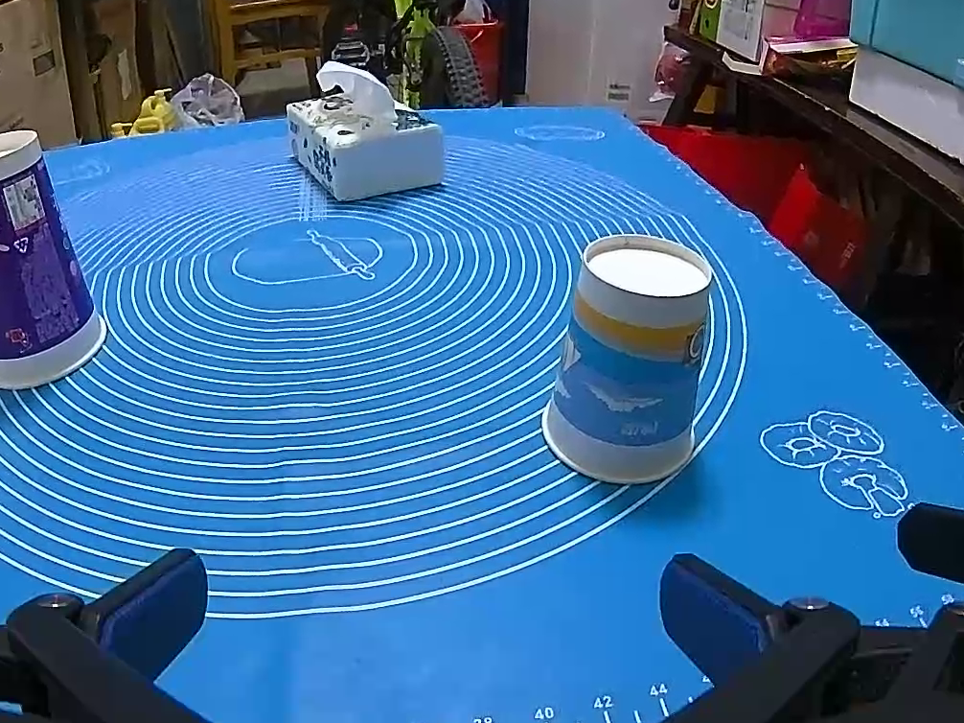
To bring the tissue box at (366, 146) to the purple cup, should the robot move it toward the left or the right side of the image? -> left
would the tissue box at (366, 146) travel farther from the camera or closer to it on its way to the purple cup? -> closer
Robot gripper fingers open to 2 inches: is the tissue box at (366, 146) narrow enough to fit between them? -> no
If the tissue box at (366, 146) is your reference, is the purple cup up or down in this image? -> down
